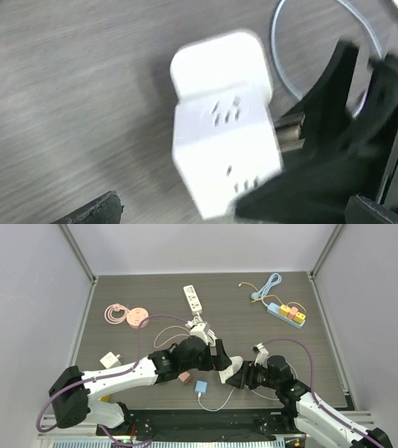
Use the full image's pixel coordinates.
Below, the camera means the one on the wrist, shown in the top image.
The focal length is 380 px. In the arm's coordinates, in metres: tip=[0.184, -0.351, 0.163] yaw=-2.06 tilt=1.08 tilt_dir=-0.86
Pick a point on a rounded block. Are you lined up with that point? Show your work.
Rounded block: at (220, 67)
Spot straight below the gripper: (121, 196)
Offset right in the picture ≈ 0.049 m
Offset up in the picture ≈ 0.089 m
Picture right, in the arm's axes = (cos(yaw), sin(yaw)) = (cos(-2.06), sin(-2.06)) = (-0.470, -0.883)
Picture up, in the arm's axes = (-sin(yaw), cos(yaw)) = (0.883, -0.470)
Move = offset right · picture right + offset up · picture up = 0.049 · (-0.470, -0.883) + 0.089 · (0.883, -0.470) = (0.056, -0.085) m
New position = tip + move = (0.184, -0.351) + (0.056, -0.085) = (0.240, -0.436) m
Distance to move = √(0.056² + (-0.085)²) = 0.102 m
Lined up (within 0.02 m)? 0.102 ≥ 0.02, so no
